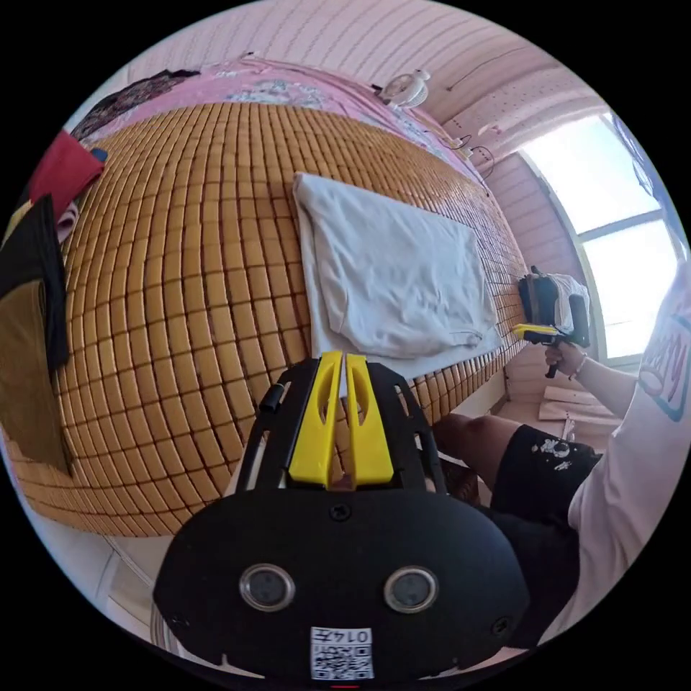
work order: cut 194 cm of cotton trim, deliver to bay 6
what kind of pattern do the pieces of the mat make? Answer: a grid of small rectangles
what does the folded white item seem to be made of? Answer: soft fabric
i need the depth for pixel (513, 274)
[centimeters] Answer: 63.3 centimeters
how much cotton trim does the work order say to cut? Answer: 194 cm
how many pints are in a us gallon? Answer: 8 pints
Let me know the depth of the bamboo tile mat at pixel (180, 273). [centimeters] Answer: 16.6 centimeters
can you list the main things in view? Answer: folded clothes, mat, fan, window, grippers, a person
